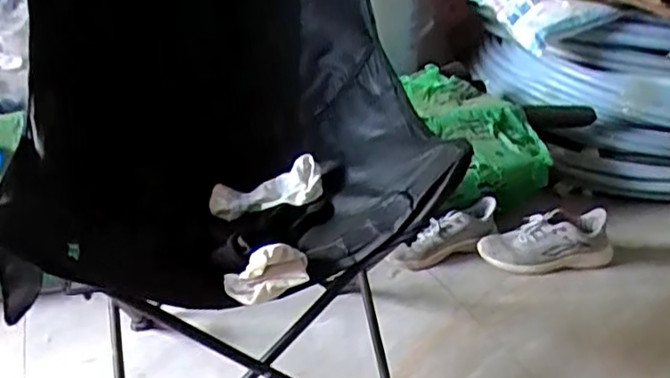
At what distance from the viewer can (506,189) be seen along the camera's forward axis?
154.8 cm

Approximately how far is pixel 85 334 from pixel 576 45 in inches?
61.91

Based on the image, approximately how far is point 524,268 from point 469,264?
0.122 metres

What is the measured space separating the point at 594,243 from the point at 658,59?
0.818 m

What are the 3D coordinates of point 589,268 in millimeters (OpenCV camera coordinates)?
(580, 182, 1456)

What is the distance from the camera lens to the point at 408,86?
199.3cm

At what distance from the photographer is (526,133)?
169.0 centimetres

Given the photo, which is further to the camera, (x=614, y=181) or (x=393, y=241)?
(x=614, y=181)

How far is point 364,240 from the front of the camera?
0.861 metres

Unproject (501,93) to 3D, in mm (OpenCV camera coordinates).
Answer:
(544, -313, 2092)

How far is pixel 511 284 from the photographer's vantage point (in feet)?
4.600

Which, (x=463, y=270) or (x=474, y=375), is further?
(x=463, y=270)

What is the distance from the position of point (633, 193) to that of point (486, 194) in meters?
0.640

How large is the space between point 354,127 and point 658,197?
1.245 meters

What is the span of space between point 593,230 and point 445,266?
350 millimetres

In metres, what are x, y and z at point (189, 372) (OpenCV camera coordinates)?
(-0.254, 0.319, 1.115)

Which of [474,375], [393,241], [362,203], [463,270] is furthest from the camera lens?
[463,270]

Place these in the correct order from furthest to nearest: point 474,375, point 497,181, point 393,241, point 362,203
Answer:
point 497,181
point 474,375
point 362,203
point 393,241

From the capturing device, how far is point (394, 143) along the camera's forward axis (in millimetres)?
1016

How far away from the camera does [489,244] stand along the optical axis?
1523 millimetres

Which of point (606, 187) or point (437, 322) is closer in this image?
point (437, 322)

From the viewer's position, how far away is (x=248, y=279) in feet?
2.551

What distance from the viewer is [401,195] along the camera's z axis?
2.926 ft
